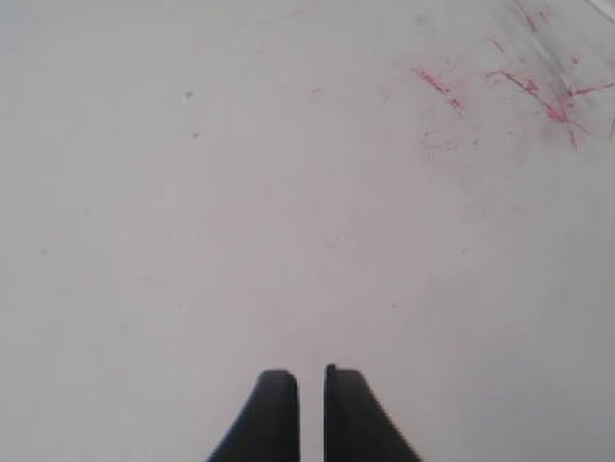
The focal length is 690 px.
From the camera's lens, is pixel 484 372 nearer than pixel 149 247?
Yes

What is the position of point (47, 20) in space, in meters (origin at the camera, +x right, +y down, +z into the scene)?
(-0.172, -0.139, 0.461)

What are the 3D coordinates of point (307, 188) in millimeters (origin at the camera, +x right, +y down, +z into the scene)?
(0, -22, 357)

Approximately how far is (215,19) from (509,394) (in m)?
0.283

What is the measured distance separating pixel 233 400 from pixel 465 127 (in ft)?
0.585

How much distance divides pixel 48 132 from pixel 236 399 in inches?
8.19

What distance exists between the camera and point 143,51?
1.410 ft

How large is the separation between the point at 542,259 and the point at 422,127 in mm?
94

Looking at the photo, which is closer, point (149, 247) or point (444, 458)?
point (444, 458)

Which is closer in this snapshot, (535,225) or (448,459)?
(448,459)

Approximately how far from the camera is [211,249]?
13.73 inches

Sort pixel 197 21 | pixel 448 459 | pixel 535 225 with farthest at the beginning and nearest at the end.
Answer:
pixel 197 21 > pixel 535 225 > pixel 448 459

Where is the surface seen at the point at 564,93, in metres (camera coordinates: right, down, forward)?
(0.130, -0.069, 0.357)

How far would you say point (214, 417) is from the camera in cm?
30.3

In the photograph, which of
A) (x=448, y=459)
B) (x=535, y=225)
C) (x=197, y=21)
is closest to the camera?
(x=448, y=459)

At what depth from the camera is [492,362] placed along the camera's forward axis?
0.960 feet

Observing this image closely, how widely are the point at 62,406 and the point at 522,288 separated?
0.215 meters

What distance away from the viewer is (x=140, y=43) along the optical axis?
17.07 inches

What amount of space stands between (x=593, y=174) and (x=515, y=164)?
0.035 m

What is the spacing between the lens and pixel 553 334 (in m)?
0.295

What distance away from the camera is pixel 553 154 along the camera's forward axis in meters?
0.340

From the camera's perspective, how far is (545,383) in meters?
0.284

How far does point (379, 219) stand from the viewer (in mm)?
340
